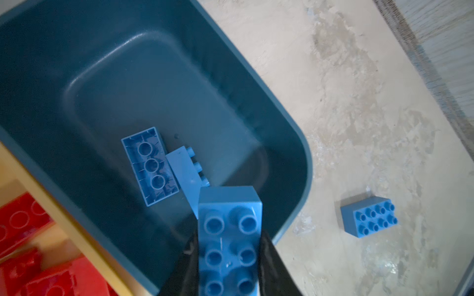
[request] In this photo, would you say the light blue lego seen at (144,147) is down or up from the studs-up blue lego seen at (229,221)?
[reply] up
[request] Is the studs-up blue lego seen at (229,221) farther from the camera or closer to it than the light blue lego seen at (144,147)?
[reply] closer
[request] Toward the light blue lego seen at (144,147): must the studs-up blue lego seen at (229,221) shift left or right in the frame?
[reply] left
